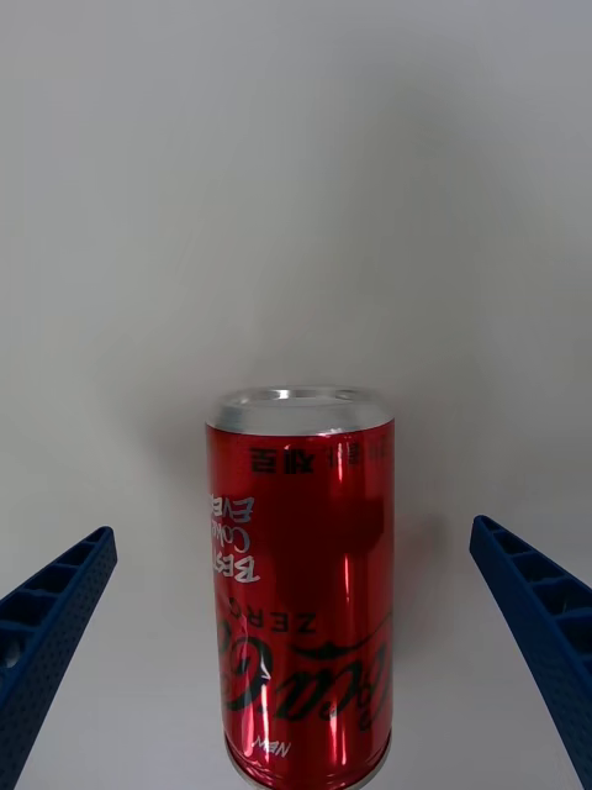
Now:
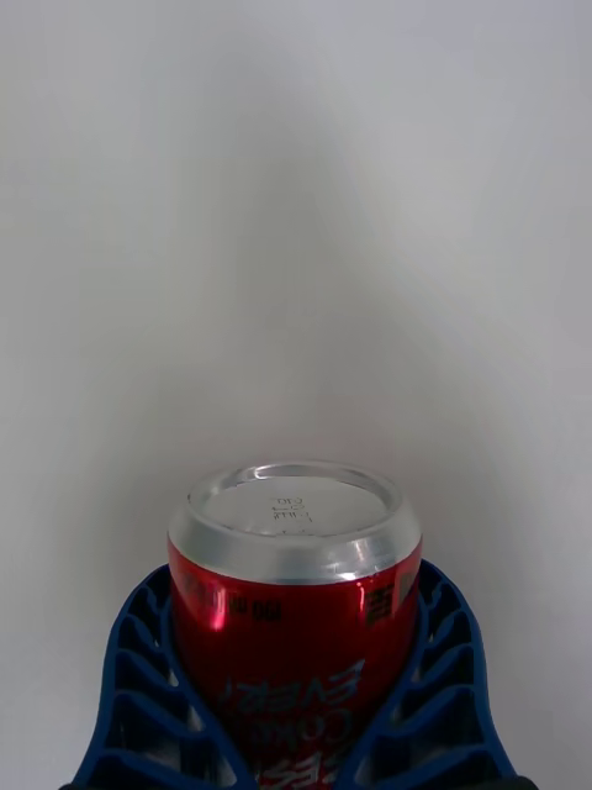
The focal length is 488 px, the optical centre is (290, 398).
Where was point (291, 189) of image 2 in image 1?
[284, 126]
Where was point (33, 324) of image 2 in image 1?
[104, 296]
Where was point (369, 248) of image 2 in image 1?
[361, 163]
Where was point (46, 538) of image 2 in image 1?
[143, 469]
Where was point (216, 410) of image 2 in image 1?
[254, 339]
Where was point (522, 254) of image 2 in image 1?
[511, 129]
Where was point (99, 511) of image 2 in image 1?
[178, 441]
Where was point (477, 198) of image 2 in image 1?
[458, 84]
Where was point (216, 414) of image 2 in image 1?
[254, 343]
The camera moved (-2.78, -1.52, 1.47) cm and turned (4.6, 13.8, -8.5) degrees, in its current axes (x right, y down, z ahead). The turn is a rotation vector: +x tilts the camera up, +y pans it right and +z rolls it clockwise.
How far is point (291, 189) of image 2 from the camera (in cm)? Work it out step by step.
Match in image 1: (284, 126)
Lens distortion: small
With the camera's turn undone = (284, 126) rotated by (-4.6, -13.8, 8.5) degrees = (204, 163)
Parallax in x = 204 - 291 = -87 px
Pixels from centre = 204 - 290 = -86 px
Depth = (focal length · move right - pixels from centre · move ahead) / parallax = (488 · (-2.78) - (-86) · 1.47) / (-87) = (-1356.64 - (-126.42)) / (-87) = -1230.22 / (-87) = 14.1 cm
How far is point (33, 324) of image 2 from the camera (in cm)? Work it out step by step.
Match in image 1: (104, 296)
Lens distortion: small
With the camera's turn undone = (104, 296) rotated by (-4.6, -13.8, 8.5) degrees = (-25, 287)
Parallax in x = -25 - 33 = -58 px
Pixels from centre = -25 - 290 = -315 px
Depth = (focal length · move right - pixels from centre · move ahead) / parallax = (488 · (-2.78) - (-315) · 1.47) / (-58) = (-1356.64 - (-463.05)) / (-58) = -893.59 / (-58) = 15.4 cm
